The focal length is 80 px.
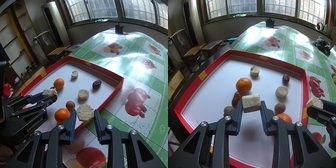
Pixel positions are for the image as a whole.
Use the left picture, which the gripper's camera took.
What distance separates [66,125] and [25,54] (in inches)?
82.58

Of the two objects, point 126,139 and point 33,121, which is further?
point 33,121

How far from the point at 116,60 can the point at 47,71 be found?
291 mm

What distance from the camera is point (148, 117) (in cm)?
12.7

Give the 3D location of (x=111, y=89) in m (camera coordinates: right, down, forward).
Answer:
(0.074, 0.013, 0.205)

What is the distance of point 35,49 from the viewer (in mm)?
1540

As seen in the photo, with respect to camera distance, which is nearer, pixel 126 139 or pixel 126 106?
pixel 126 139

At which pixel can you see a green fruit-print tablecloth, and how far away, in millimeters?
(147, 72), 216 millimeters

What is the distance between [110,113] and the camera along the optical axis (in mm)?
164

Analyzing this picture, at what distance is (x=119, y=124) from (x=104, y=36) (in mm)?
456

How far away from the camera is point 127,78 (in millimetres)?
222

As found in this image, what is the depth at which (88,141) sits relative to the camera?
132 mm

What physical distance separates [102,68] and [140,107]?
0.503ft

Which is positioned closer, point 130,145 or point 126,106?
point 130,145

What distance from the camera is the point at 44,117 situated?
10.3 cm

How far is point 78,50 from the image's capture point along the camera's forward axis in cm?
39.1

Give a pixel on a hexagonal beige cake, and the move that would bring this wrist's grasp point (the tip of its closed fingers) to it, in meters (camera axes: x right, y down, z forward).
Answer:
(85, 113), offset (0.001, -0.006, -0.015)

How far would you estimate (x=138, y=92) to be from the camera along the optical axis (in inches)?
7.11

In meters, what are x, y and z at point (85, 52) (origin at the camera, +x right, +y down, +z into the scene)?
(0.009, -0.153, 0.369)
